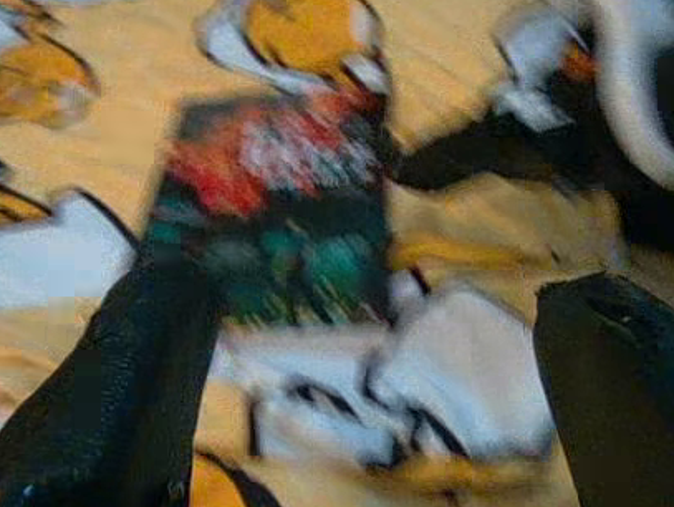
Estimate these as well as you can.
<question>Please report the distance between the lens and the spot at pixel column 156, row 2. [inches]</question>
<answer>Roughly 20.9 in.</answer>
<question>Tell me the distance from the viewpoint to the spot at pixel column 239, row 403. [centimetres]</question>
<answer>Roughly 26.3 cm.</answer>
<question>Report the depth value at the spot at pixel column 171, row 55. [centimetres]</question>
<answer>Roughly 47.9 cm.</answer>
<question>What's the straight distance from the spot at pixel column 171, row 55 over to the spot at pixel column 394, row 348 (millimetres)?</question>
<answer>Roughly 295 mm.</answer>
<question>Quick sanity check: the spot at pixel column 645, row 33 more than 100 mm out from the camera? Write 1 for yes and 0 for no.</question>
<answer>1</answer>
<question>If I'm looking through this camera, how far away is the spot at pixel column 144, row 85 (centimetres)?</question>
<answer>Roughly 45.7 cm.</answer>
